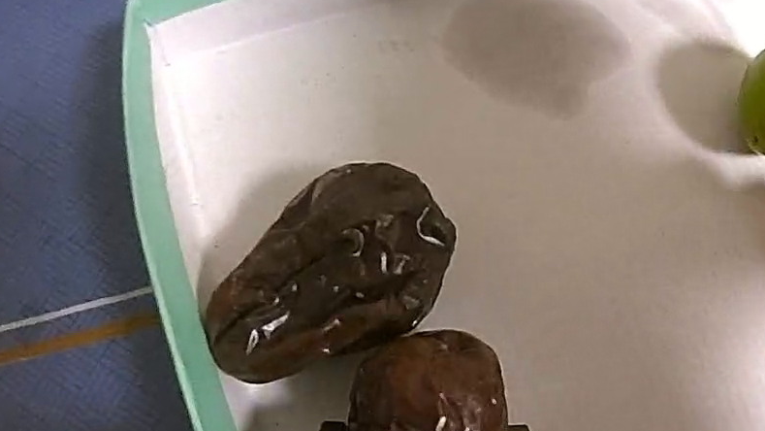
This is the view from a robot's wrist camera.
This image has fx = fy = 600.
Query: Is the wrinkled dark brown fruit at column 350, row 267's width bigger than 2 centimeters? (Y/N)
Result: Y.
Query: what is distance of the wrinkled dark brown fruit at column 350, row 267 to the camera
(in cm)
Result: 11.3 centimeters.
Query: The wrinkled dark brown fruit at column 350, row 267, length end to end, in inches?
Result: 2.1 inches.
